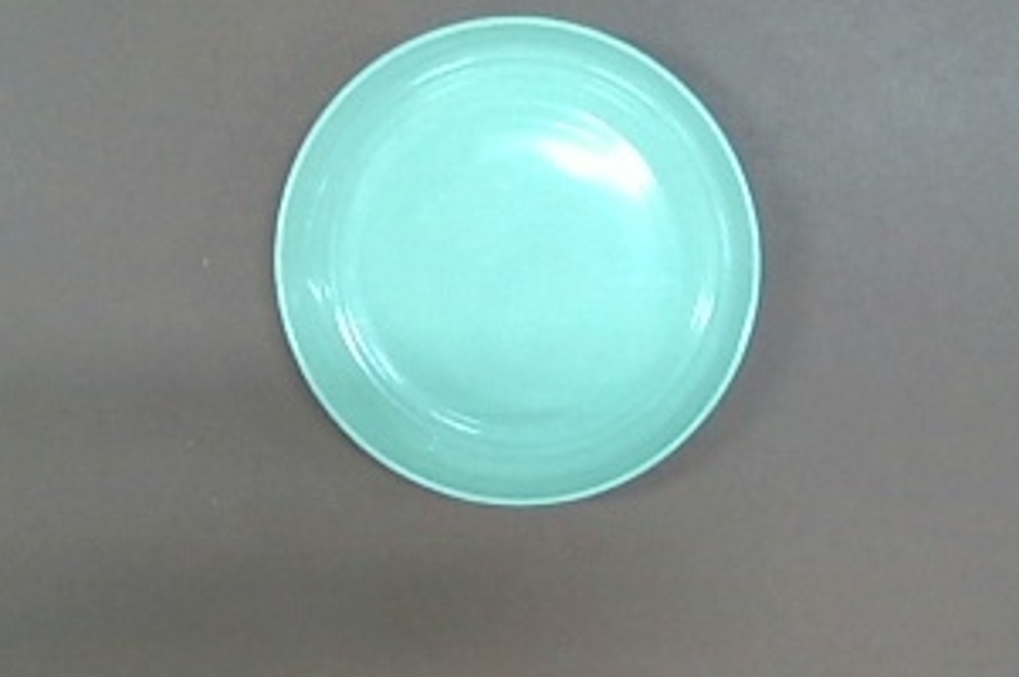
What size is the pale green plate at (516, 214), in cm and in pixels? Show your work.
Physical span: about 19.8 cm
Edge pixels: (275, 260), (760, 260)
Span in the image = 760 - 275 = 485 px
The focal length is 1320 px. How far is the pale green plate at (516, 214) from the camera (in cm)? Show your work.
Distance = focal length * physical span / span in the image = 1320 * 19.8 / 485 = 53.9 cm
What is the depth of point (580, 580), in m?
0.58
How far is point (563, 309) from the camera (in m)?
0.56
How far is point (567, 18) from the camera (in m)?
0.54
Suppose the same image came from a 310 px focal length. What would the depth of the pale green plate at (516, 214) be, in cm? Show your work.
Distance = focal length * physical span / span in the image = 310 * 19.8 / 485 = 12.7 cm
